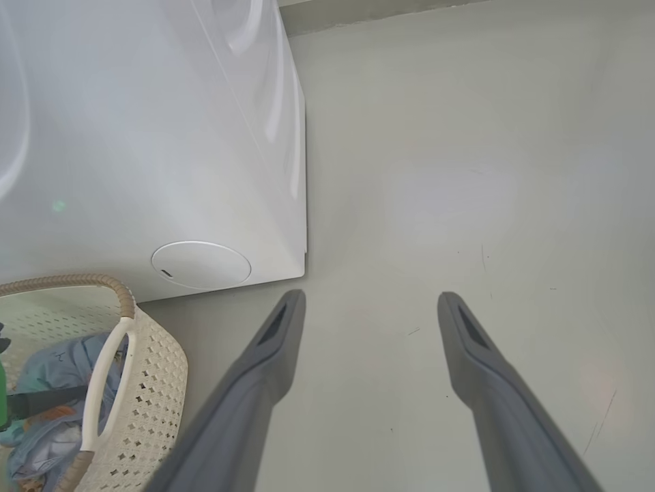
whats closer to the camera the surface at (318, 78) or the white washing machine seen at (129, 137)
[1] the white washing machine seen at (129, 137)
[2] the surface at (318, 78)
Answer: [1] the white washing machine seen at (129, 137)
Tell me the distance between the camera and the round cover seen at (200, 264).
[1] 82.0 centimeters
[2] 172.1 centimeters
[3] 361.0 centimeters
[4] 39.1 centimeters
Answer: [4] 39.1 centimeters
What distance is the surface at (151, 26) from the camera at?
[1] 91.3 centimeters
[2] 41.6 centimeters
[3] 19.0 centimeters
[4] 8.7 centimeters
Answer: [3] 19.0 centimeters
